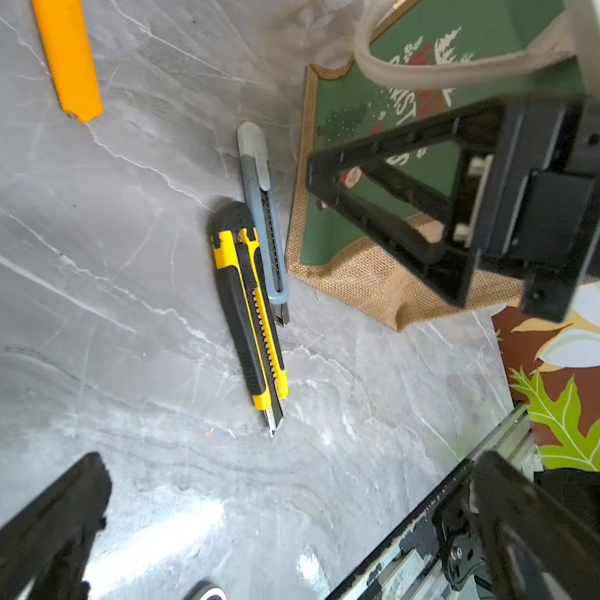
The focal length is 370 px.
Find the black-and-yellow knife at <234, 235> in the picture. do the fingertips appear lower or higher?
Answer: Lower
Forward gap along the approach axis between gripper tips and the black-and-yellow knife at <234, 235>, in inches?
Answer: 7
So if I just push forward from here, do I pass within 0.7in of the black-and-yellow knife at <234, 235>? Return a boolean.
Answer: False
